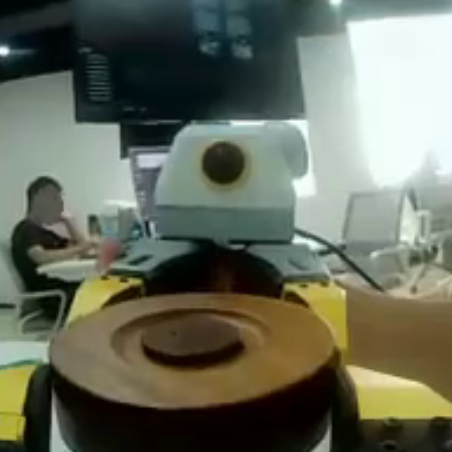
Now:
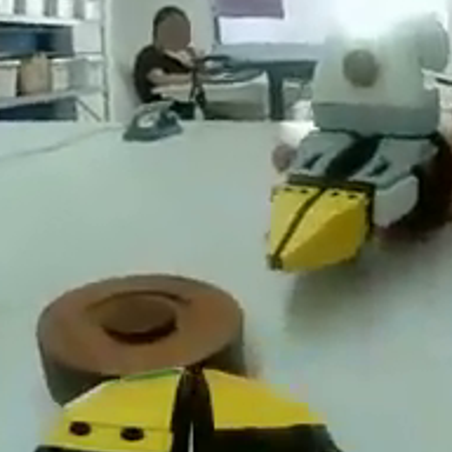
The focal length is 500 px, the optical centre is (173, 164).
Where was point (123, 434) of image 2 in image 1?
on the gripper
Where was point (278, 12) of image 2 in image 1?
hidden
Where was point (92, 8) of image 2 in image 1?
out of view
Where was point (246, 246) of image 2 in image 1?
out of view
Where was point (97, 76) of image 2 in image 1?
out of view
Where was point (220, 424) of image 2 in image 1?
on the gripper
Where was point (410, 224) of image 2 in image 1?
out of view
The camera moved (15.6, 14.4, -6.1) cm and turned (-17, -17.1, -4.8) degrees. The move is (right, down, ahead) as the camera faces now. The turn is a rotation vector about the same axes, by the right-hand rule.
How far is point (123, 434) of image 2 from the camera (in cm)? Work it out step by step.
Same point in image 1: it moves with the camera, so can't triangulate
Depth by eye ≈ 8.6 cm
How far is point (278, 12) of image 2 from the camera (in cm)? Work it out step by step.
Same point in image 1: hidden, so can't triangulate
Depth by eye ≈ 110.1 cm
